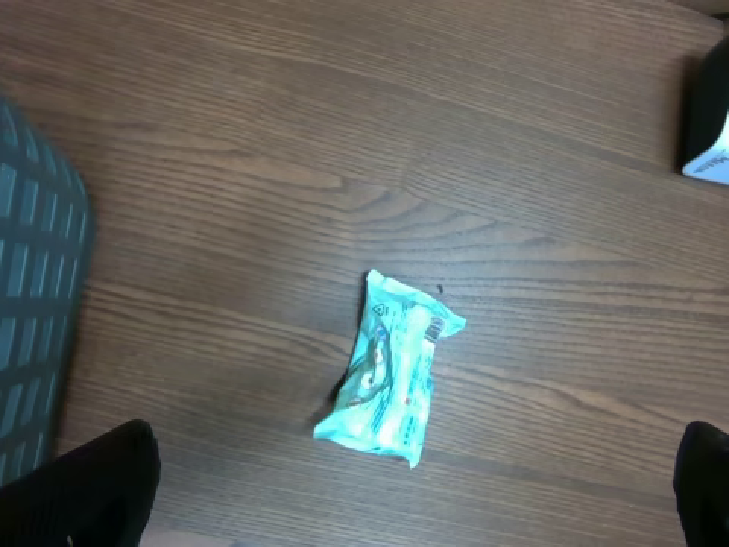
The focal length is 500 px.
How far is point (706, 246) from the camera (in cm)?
44.7
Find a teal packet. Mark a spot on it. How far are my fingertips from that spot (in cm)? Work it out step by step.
Where the fingertips would meet: at (405, 449), depth ≈ 9.5 cm
Teal packet: at (374, 424), depth ≈ 34.8 cm
Ahead = object depth - fingertip depth = 34.8 - 9.5 = 25.3 cm
Right of the fingertips ≈ -2.5 cm
Down from the fingertips ≈ 7.2 cm
Total distance = sqrt(ahead^2 + right^2 + down^2) = sqrt(25.3^2 + (-2.5)^2 + 7.2^2) = 26.4 cm
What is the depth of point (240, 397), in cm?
36.4
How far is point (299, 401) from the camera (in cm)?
37.2
